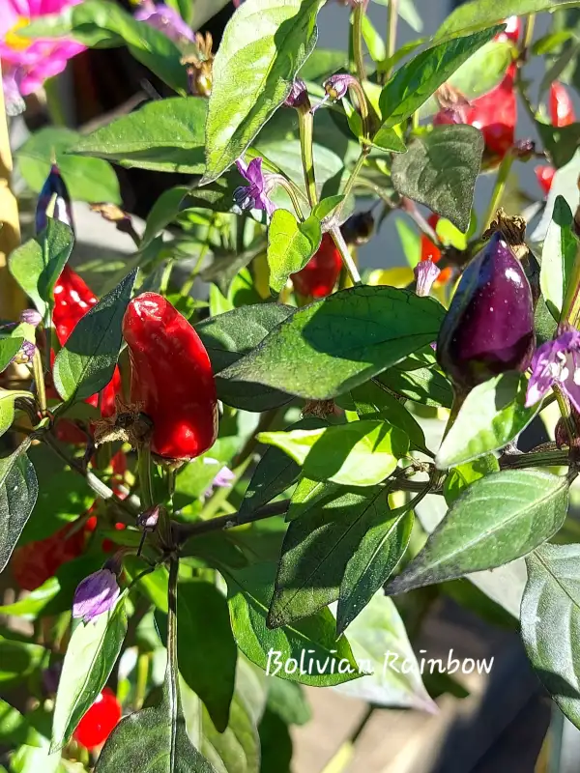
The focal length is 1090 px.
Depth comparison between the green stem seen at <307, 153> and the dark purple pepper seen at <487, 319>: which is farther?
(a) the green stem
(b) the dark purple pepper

(a) the green stem

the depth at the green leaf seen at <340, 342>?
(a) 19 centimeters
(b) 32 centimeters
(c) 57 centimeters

(a) 19 centimeters

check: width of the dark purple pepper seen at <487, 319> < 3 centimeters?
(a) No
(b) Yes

(b) Yes

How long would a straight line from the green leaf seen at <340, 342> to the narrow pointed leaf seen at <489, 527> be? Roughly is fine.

4 centimeters

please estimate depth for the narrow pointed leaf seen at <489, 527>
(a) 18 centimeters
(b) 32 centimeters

(a) 18 centimeters

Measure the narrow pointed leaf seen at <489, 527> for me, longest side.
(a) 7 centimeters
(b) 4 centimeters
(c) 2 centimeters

(b) 4 centimeters

